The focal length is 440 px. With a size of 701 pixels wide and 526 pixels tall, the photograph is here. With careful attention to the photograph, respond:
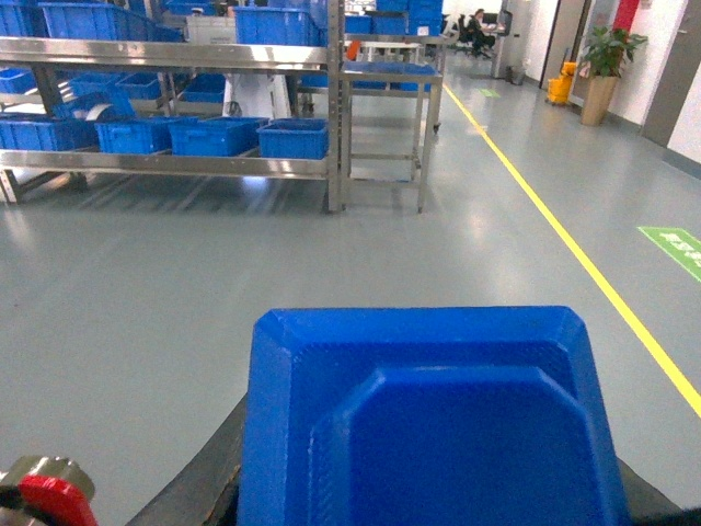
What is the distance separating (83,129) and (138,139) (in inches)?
15.54

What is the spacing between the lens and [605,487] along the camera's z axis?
0.062 m

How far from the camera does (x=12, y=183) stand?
2588mm

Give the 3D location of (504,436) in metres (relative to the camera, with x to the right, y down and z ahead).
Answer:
(0.019, 0.022, 0.060)

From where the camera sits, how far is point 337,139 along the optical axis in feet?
8.048

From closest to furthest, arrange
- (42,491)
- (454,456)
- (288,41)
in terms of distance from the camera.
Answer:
1. (454,456)
2. (42,491)
3. (288,41)

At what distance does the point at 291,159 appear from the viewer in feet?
7.805

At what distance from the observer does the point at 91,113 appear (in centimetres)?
268.0

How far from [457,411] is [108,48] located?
2.604m

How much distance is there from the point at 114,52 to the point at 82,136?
650 millimetres

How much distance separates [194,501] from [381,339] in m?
0.034

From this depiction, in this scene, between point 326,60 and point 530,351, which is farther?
point 326,60

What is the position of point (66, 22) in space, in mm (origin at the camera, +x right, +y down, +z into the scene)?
(-1375, -1180, 2057)

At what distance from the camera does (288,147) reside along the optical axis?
2372 millimetres

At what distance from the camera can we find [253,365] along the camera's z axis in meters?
0.067

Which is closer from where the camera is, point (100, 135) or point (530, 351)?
point (530, 351)

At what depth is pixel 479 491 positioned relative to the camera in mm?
61

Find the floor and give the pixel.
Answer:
(330, 264)
